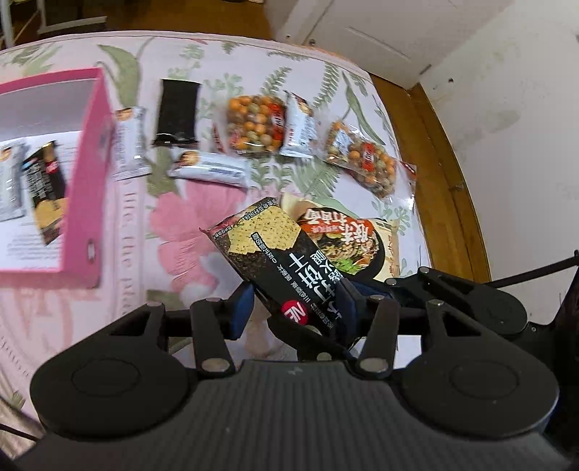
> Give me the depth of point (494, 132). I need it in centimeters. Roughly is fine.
Looks like 111 centimeters.
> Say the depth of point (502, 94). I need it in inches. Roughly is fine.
Approximately 40 inches.
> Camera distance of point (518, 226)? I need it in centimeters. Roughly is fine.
Somewhere near 104 centimeters.
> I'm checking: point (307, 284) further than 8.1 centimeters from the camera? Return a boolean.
True
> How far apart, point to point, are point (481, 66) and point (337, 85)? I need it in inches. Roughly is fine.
53 inches or so.
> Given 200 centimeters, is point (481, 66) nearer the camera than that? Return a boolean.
True
